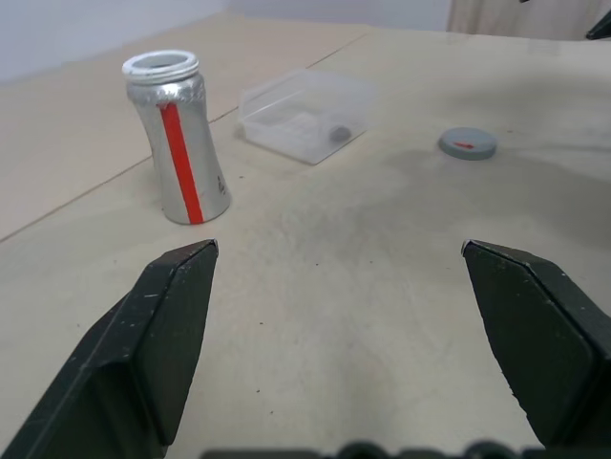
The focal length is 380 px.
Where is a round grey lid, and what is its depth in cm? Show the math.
Location: (472, 143)
Endpoints: (440, 140), (495, 147)
Span in the image = sqrt((495 - 440)**2 + (147 - 140)**2) = 55 px
Physical span ~ 4.5 cm
Distance = focal length * physical span / span in the image = 380 * 4.5 / 55 = 31.1 cm
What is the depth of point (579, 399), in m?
0.061
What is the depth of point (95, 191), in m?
0.304
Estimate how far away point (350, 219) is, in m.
0.261
